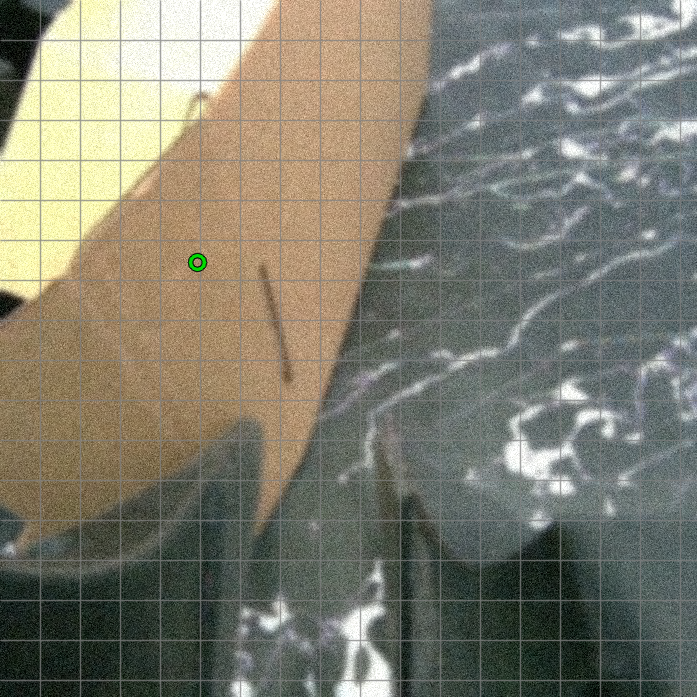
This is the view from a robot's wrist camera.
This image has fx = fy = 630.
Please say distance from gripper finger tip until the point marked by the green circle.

52 mm

